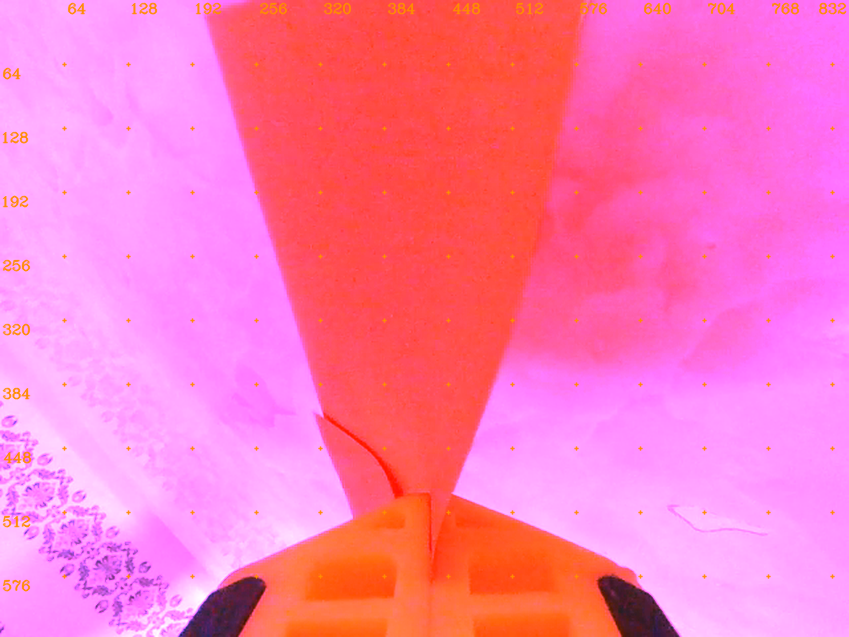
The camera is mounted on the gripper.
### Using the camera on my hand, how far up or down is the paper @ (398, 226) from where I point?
Up: 1.8 in.

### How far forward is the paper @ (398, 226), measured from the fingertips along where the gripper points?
1.2 in.

